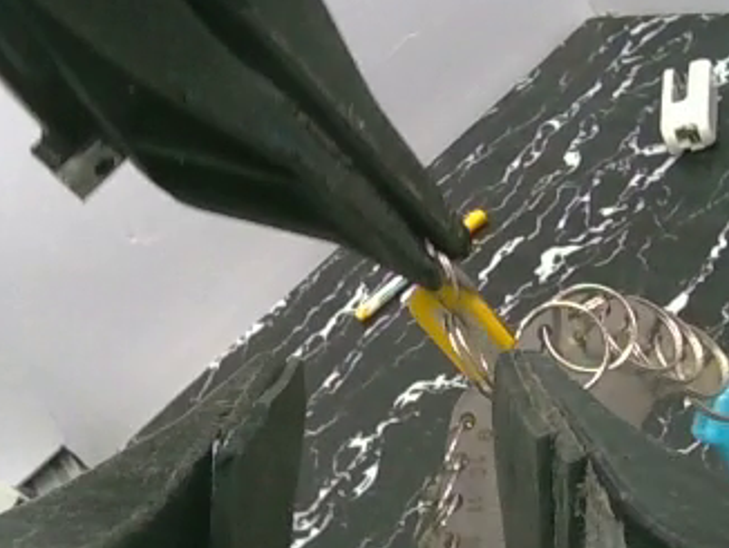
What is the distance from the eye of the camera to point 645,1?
0.92 metres

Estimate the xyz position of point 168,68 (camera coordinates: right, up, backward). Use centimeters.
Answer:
(-3.7, 3.9, -16.8)

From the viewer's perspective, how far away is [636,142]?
731mm

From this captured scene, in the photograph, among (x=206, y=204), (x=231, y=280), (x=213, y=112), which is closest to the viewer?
(x=213, y=112)

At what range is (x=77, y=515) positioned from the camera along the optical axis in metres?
0.08

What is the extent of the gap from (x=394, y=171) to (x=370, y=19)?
0.73 meters

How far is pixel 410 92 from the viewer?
36.18 inches

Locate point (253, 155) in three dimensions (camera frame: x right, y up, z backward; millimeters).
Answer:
(-24, 27, -198)

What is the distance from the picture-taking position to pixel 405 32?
0.90 metres

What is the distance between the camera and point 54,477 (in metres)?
0.82

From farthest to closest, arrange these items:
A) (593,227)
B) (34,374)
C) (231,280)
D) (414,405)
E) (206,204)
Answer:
(231,280) → (34,374) → (593,227) → (414,405) → (206,204)

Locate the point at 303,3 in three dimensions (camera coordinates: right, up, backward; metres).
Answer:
(-0.012, 0.055, -0.178)

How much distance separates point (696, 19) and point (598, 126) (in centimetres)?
17.5

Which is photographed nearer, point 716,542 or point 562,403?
point 716,542

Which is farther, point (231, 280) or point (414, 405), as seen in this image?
point (231, 280)

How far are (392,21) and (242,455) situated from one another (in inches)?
32.57

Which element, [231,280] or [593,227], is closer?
[593,227]

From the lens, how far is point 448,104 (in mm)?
942

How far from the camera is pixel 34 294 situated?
79.0cm

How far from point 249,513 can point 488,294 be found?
57.2 centimetres

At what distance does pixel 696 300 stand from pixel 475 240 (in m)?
0.23

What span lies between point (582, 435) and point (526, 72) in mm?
896

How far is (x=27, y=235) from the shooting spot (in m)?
0.78
